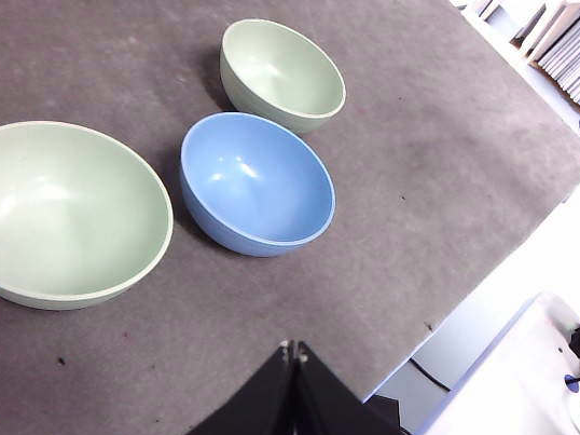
In the approach direction, what's the distance between the fingertips and the blue bowl at (258, 189)? -> approx. 34.0cm
how far do I still have to push forward to be even with the pale green bowl at (59, 216) -> approx. 23.4cm
Identify whether the blue bowl at (258, 189) is left or right of the gripper in the image. -> left
How far is the pale green bowl at (59, 216) laterally from where the fingertips are? -> 17.1cm to the left
